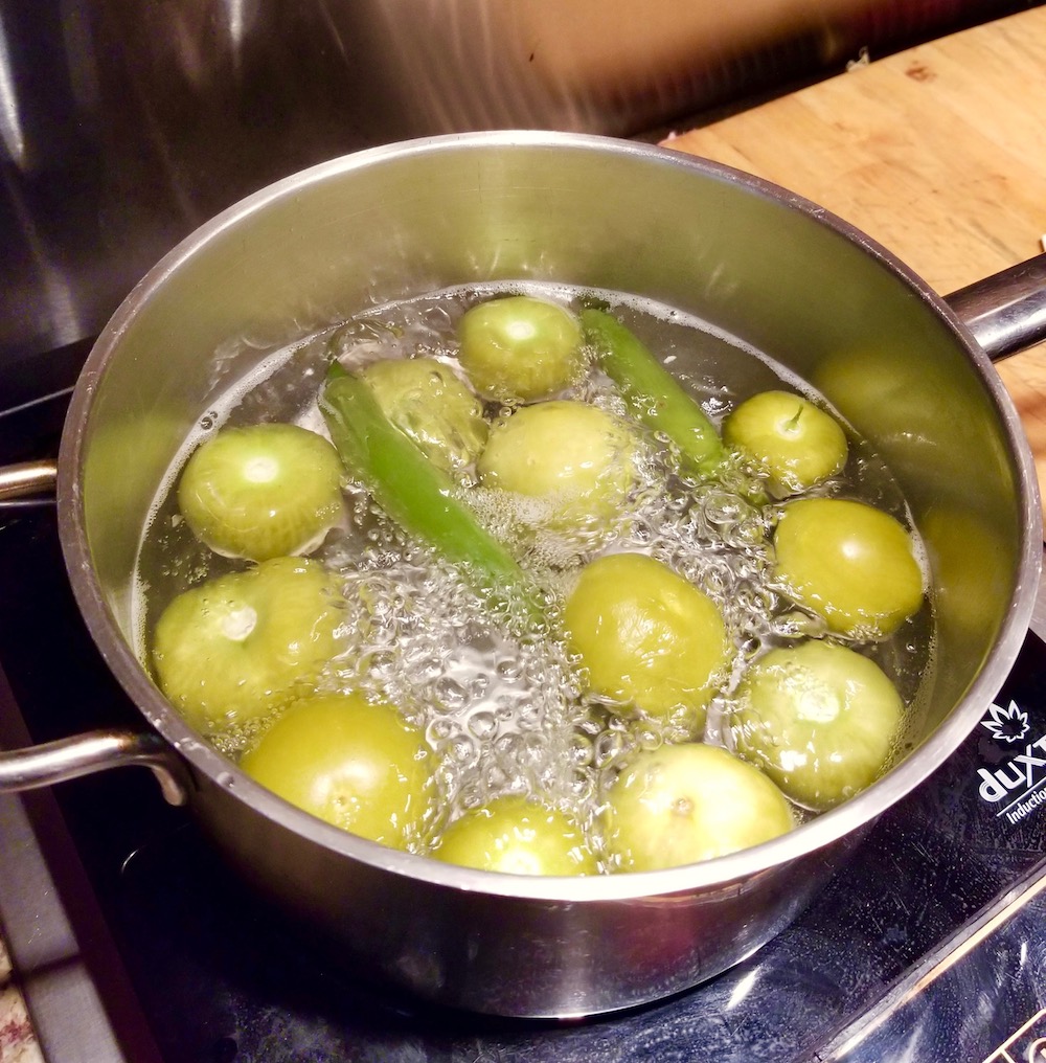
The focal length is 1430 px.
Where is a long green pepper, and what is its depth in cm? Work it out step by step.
Position in the image: (415, 488)
Edges: (324, 386), (535, 615)
Size in pixels = sqrt((535 - 324)^2 + (615 - 386)^2) = 311 px
Actual size ≈ 9.3 cm
Distance = focal length * actual size / size in pixels = 1430 * 9.3 / 311 = 42.8 cm
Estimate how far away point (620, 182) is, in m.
0.44
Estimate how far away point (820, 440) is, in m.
0.44
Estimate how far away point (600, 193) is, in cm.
44.7
